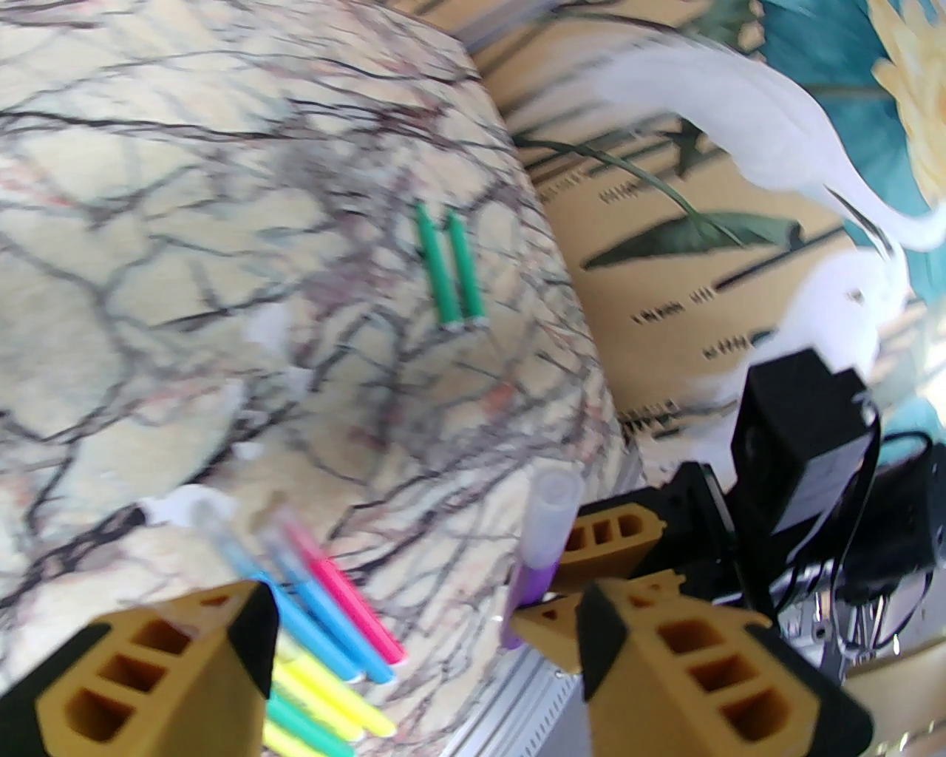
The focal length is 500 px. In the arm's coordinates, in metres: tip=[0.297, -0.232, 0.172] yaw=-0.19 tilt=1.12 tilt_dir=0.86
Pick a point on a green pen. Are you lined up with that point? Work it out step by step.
Green pen: pixel (445, 296)
Where the gripper would land, going straight down: (158, 560)
Offset right in the picture ≈ 0.200 m
Offset up in the picture ≈ 0.223 m
Picture right, in the arm's axes = (cos(yaw), sin(yaw)) = (cos(-0.19), sin(-0.19)) = (0.982, -0.189)
Picture up, in the arm's axes = (-sin(yaw), cos(yaw)) = (0.189, 0.982)
Move = offset right × picture right + offset up × picture up = 0.200 × (0.982, -0.189) + 0.223 × (0.189, 0.982) = (0.239, 0.181) m
Goal = tip + move = (0.297, -0.232) + (0.239, 0.181) = (0.536, -0.051) m
Distance to move = √(0.239² + 0.181²) = 0.300 m
Lined up (within 0.02 m)? 0.300 ≥ 0.02, so no
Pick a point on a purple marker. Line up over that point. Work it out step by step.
Purple marker: pixel (556, 490)
Where the gripper would land, going straight down: (158, 560)
Offset right in the picture ≈ 0.048 m
Offset up in the picture ≈ 0.025 m
Picture right, in the arm's axes = (cos(yaw), sin(yaw)) = (cos(-0.19), sin(-0.19)) = (0.982, -0.189)
Picture up, in the arm's axes = (-sin(yaw), cos(yaw)) = (0.189, 0.982)
Move = offset right × picture right + offset up × picture up = 0.048 × (0.982, -0.189) + 0.025 × (0.189, 0.982) = (0.052, 0.015) m
Goal = tip + move = (0.297, -0.232) + (0.052, 0.015) = (0.349, -0.217) m
Distance to move = √(0.052² + 0.015²) = 0.054 m
Lined up before the move (within 0.02 m)? 0.054 ≥ 0.02, so no
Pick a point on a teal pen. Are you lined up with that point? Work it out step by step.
Teal pen: pixel (284, 713)
Where the gripper would land, going straight down: (158, 560)
Offset right in the picture ≈ 0.065 m
Offset up in the picture ≈ -0.080 m
Picture right, in the arm's axes = (cos(yaw), sin(yaw)) = (cos(-0.19), sin(-0.19)) = (0.982, -0.189)
Picture up, in the arm's axes = (-sin(yaw), cos(yaw)) = (0.189, 0.982)
Move = offset right × picture right + offset up × picture up = 0.065 × (0.982, -0.189) + (-0.080) × (0.189, 0.982) = (0.049, -0.091) m
Goal = tip + move = (0.297, -0.232) + (0.049, -0.091) = (0.346, -0.323) m
Distance to move = √(0.049² + (-0.091)²) = 0.103 m
Lined up (within 0.02 m)? 0.103 ≥ 0.02, so no
